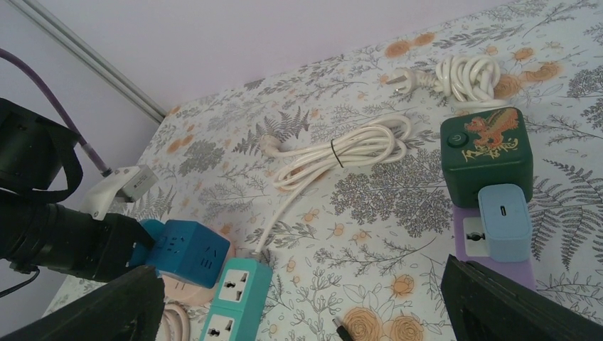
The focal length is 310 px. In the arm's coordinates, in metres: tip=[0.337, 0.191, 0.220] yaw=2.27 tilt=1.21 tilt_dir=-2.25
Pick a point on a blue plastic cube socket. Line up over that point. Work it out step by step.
Blue plastic cube socket: at (503, 206)
Spot straight below the gripper: below the picture
Gap right in the picture: about 0.081 m
Gap up in the picture: about 0.085 m
Picture right, in the arm's axes = (cos(yaw), sin(yaw)) = (cos(2.27), sin(2.27)) = (-0.644, 0.765)
Picture up, in the arm's axes = (-sin(yaw), cos(yaw)) = (-0.765, -0.644)
Move = gap right * picture right + gap up * picture up = 0.081 * (-0.644, 0.765) + 0.085 * (-0.765, -0.644) = (-0.117, 0.007) m
Goal = tip + move = (0.337, 0.191) + (-0.117, 0.007) = (0.220, 0.198) m
Distance to move = sqrt((-0.117)^2 + 0.007^2) = 0.117 m
Lined up before moving (within 0.02 m)? 0.117 >= 0.02, so no
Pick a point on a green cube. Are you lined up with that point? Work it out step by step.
Green cube: at (486, 150)
Spot straight below the gripper: below the picture
Gap right in the picture: about 0.083 m
Gap up in the picture: about 0.119 m
Picture right, in the arm's axes = (cos(yaw), sin(yaw)) = (cos(2.27), sin(2.27)) = (-0.644, 0.765)
Picture up, in the arm's axes = (-sin(yaw), cos(yaw)) = (-0.765, -0.644)
Move = gap right * picture right + gap up * picture up = 0.083 * (-0.644, 0.765) + 0.119 * (-0.765, -0.644) = (-0.144, -0.013) m
Goal = tip + move = (0.337, 0.191) + (-0.144, -0.013) = (0.193, 0.178) m
Distance to move = sqrt((-0.144)^2 + (-0.013)^2) = 0.145 m
Lined up (within 0.02 m)? 0.145 >= 0.02, so no
